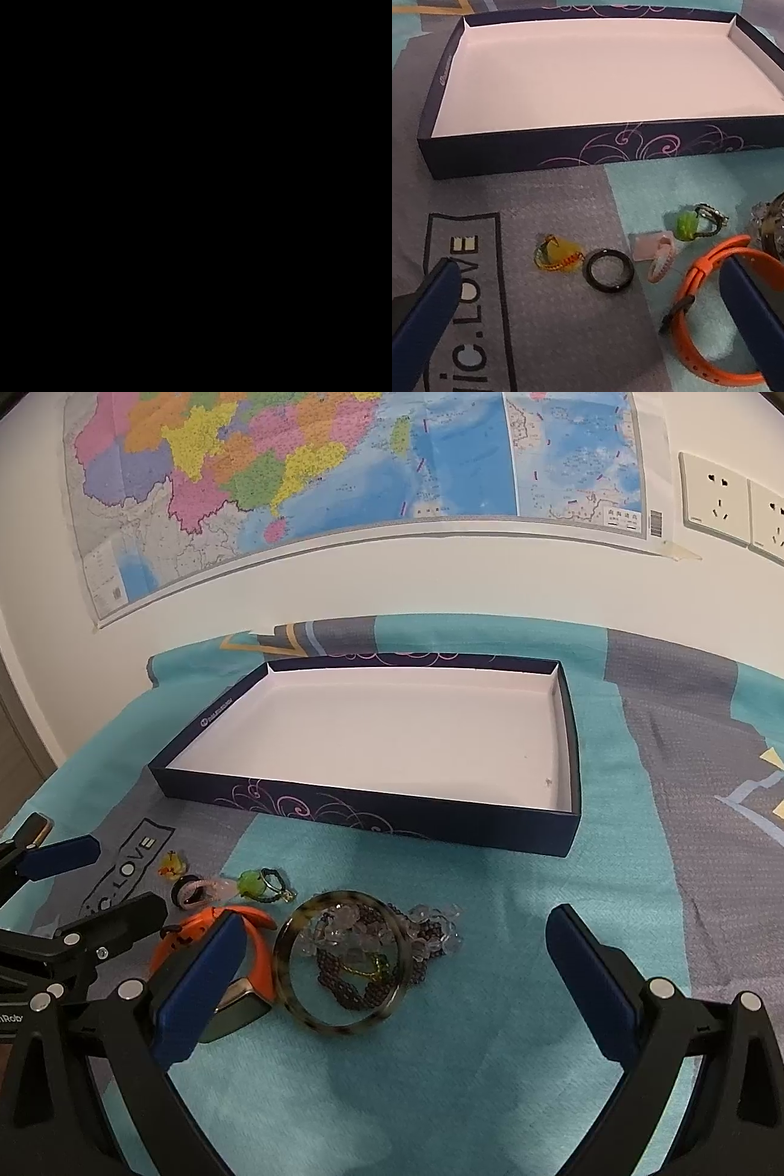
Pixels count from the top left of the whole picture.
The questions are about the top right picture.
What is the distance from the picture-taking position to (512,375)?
0.124m

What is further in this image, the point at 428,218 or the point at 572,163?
the point at 572,163

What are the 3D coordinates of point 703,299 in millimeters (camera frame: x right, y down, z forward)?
(55, 50, 150)

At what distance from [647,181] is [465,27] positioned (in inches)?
9.16

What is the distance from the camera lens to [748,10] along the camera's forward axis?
1.244 feet

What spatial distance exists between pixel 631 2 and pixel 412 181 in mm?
327

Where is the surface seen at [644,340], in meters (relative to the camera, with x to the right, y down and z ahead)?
(0.024, 0.063, 0.137)

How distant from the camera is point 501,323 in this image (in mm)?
139

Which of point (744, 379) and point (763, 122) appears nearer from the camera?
point (744, 379)

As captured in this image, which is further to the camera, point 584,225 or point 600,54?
point 600,54

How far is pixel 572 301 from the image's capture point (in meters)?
0.148

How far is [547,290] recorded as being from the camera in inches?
5.94

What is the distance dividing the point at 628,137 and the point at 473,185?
0.303 feet

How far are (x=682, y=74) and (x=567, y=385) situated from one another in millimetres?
251

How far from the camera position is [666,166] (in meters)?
0.203

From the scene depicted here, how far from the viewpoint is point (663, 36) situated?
1.030 feet

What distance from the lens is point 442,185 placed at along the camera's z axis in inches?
7.27
